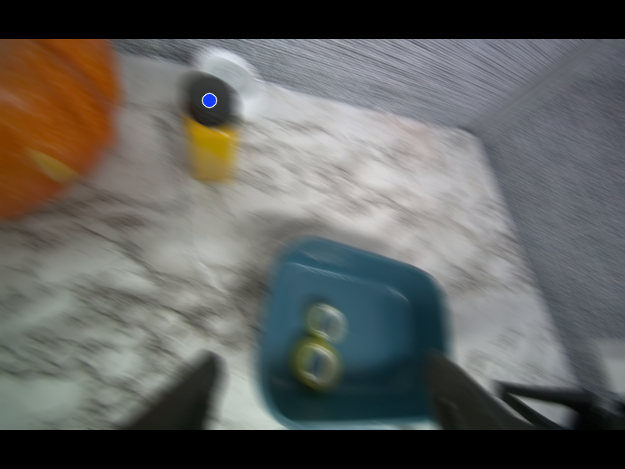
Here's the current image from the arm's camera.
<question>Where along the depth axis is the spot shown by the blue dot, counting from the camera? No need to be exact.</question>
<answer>About 0.18 m</answer>
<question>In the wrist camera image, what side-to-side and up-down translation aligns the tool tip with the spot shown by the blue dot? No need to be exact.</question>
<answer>Left: 0.09 m, up: 0.10 m</answer>
